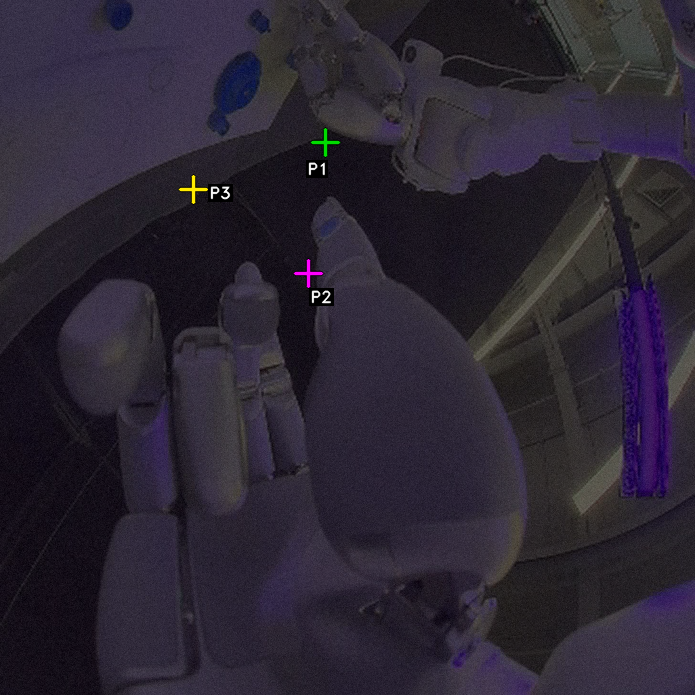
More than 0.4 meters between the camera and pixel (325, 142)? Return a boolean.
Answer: True
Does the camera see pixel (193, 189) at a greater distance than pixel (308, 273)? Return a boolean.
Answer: False
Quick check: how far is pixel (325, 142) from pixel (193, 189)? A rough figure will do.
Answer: ~0.56 meters
